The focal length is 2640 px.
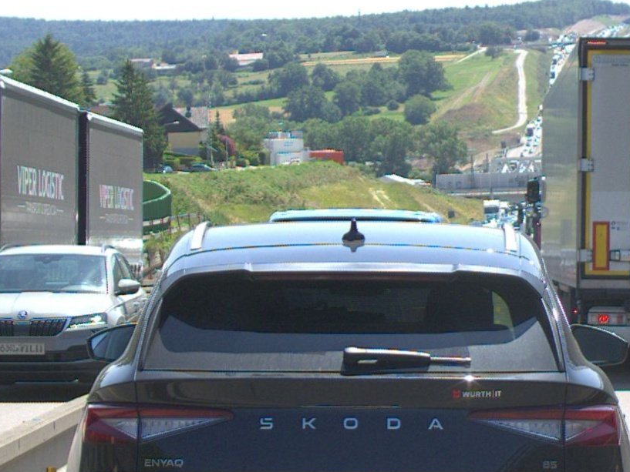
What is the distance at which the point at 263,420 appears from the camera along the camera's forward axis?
737 cm

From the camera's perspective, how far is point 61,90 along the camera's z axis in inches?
1637

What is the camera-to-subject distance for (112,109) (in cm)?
4703

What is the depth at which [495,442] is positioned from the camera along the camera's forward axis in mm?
7386

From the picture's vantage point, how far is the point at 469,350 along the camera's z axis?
7.54m

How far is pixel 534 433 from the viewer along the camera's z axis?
7518 mm

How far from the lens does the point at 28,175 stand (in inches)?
1539

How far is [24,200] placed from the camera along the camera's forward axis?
37.3 metres
